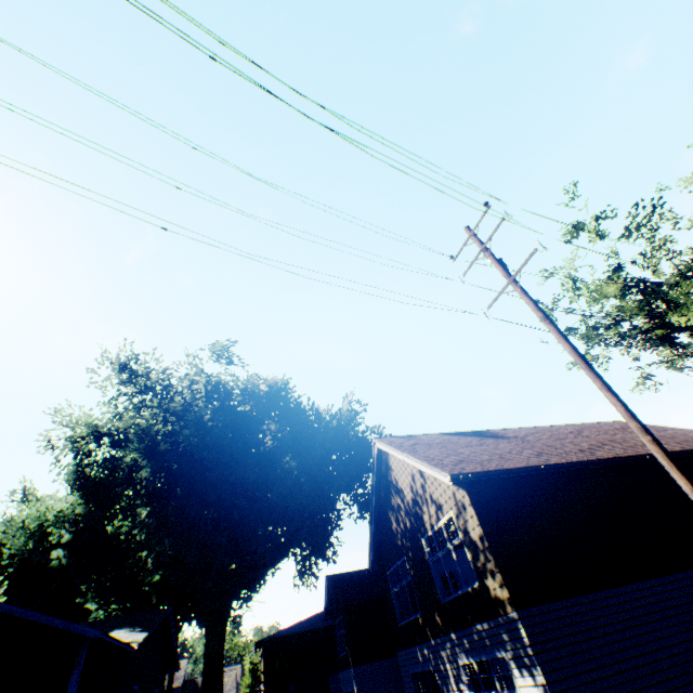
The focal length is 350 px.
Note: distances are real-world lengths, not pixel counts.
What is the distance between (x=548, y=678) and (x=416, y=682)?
355 inches

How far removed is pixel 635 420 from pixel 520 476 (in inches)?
226

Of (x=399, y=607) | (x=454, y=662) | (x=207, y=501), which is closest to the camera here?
(x=454, y=662)

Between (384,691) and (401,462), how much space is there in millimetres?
17846

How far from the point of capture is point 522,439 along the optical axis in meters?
16.1

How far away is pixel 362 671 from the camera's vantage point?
2222 cm

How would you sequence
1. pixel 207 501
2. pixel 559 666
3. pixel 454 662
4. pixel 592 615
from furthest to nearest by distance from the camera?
pixel 207 501 > pixel 454 662 > pixel 592 615 > pixel 559 666

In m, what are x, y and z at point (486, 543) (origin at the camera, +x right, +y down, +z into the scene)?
(3.90, 5.46, 9.63)

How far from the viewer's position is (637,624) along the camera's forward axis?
8891mm

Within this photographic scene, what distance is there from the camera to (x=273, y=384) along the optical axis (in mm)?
35188

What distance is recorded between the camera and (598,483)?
11734 mm

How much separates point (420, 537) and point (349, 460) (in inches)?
729

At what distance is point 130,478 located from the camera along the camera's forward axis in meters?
26.4

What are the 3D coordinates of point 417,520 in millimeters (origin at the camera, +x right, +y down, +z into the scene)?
(2798, 6857, 13672)

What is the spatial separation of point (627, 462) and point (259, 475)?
25398 millimetres

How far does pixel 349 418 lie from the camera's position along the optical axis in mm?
35969

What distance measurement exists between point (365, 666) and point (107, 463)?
22.4 meters

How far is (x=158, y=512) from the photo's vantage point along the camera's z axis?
24953 mm

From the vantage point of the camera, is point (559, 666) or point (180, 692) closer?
point (559, 666)

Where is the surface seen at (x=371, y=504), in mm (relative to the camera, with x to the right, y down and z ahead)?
(1285, 7957, 17500)

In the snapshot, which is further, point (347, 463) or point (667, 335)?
point (347, 463)

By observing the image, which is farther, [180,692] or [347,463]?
[180,692]

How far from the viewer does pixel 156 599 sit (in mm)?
24812
